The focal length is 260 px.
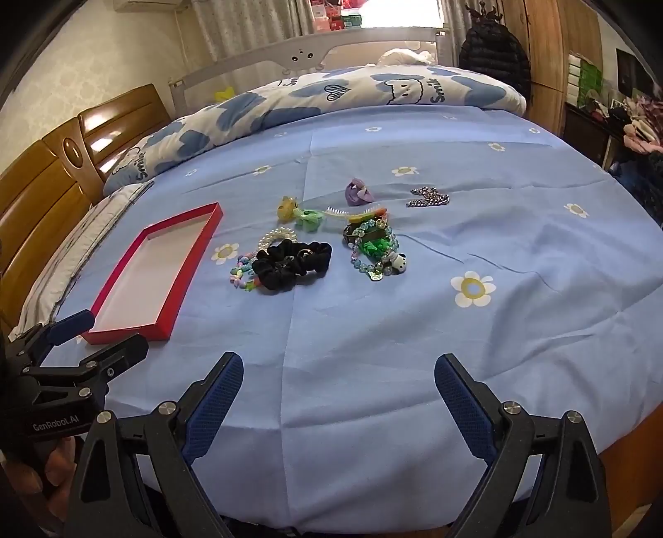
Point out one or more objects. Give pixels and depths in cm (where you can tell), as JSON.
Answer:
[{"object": "empty red box", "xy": [124, 335]}, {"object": "green bead bracelet", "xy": [375, 252]}, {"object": "purple clip", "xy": [358, 192], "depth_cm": 36.7}, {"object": "wooden headboard", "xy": [45, 177]}, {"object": "black scrunchie", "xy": [290, 261], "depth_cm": 27.7}]

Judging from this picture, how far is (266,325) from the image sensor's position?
23.9cm

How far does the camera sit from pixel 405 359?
7.47 inches

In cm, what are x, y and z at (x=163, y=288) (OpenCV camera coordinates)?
(-26.2, 0.6, 31.9)

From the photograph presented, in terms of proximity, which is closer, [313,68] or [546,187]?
[546,187]

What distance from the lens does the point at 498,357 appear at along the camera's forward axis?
0.566 ft

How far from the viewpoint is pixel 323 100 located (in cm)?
76.4

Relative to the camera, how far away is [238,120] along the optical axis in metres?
0.791

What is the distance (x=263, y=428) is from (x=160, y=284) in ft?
0.952

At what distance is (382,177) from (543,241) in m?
0.288

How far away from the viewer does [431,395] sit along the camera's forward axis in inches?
6.49

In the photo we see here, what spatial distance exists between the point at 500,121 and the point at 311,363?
100.5 cm

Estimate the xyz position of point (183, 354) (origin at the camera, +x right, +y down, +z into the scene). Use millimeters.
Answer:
(-164, 74, 229)

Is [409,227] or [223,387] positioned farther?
[409,227]

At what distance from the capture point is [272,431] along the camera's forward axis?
163 mm

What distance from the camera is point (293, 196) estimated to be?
0.427 meters

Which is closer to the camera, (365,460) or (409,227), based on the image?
(365,460)

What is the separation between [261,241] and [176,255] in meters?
0.181
